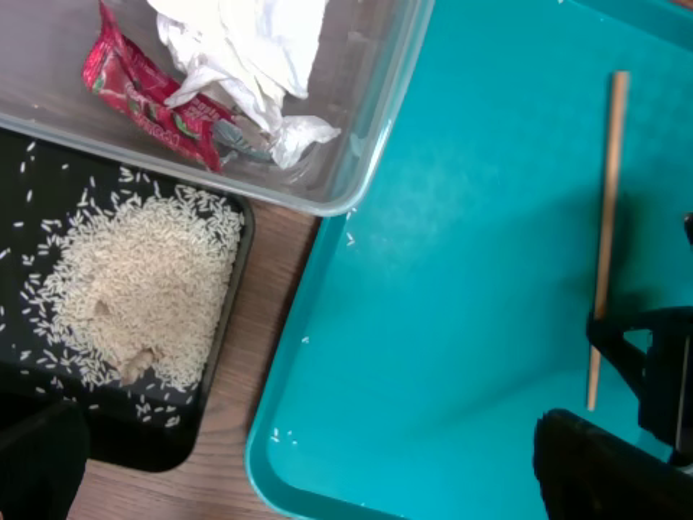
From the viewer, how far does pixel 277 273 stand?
12.56 inches

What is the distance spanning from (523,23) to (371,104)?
15.5cm

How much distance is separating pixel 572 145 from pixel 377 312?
0.586 feet

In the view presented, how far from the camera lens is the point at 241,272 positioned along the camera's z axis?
1.025 ft

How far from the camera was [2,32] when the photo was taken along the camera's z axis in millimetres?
271

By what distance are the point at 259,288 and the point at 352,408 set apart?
4.34 inches

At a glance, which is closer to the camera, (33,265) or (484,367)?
(33,265)

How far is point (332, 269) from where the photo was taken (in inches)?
12.71

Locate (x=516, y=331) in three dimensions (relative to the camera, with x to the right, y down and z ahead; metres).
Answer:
(0.122, 0.052, 0.347)

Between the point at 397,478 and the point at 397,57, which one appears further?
the point at 397,478

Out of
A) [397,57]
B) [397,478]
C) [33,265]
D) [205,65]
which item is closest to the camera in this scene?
[397,57]

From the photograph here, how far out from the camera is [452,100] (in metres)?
0.320

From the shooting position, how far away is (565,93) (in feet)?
1.082

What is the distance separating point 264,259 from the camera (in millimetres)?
316

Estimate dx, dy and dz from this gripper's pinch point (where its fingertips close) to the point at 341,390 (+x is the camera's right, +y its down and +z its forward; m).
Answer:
(0.003, 0.059, 0.240)

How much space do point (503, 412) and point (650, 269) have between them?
15.0 cm

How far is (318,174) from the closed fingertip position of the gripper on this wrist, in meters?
0.222

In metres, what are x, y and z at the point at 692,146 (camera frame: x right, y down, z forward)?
(0.245, -0.081, 0.348)

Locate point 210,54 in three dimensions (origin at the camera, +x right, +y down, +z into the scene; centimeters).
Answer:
(-7.3, -11.0, 24.5)

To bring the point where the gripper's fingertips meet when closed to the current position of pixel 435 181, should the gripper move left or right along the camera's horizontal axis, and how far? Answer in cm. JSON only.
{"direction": "right", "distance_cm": 6.7}

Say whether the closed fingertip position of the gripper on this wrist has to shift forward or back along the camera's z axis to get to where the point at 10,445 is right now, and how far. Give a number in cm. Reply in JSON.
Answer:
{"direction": "back", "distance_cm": 2.7}

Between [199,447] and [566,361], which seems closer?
[199,447]

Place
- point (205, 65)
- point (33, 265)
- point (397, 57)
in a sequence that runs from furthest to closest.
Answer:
point (33, 265)
point (205, 65)
point (397, 57)

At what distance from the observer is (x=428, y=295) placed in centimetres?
33.5

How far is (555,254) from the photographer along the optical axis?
344 mm

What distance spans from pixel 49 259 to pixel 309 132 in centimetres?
18.9

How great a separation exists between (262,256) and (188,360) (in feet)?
0.288
